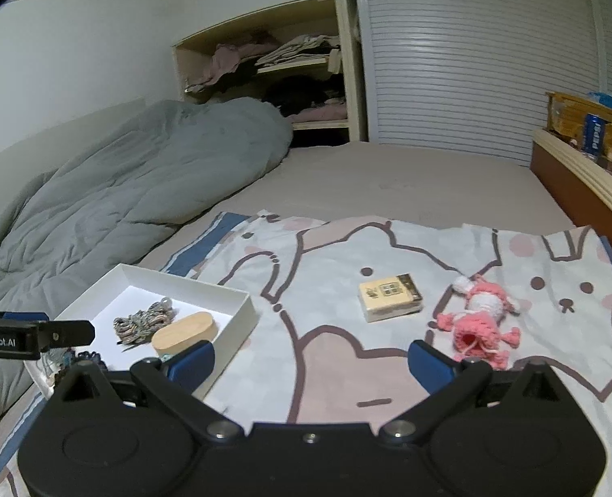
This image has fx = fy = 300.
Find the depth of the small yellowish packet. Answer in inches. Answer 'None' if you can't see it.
13.7 inches

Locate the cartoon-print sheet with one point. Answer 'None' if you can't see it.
(328, 311)

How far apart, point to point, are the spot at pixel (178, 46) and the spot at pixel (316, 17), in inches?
25.5 inches

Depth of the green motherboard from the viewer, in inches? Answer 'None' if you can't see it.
None

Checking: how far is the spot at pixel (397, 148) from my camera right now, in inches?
38.2 inches

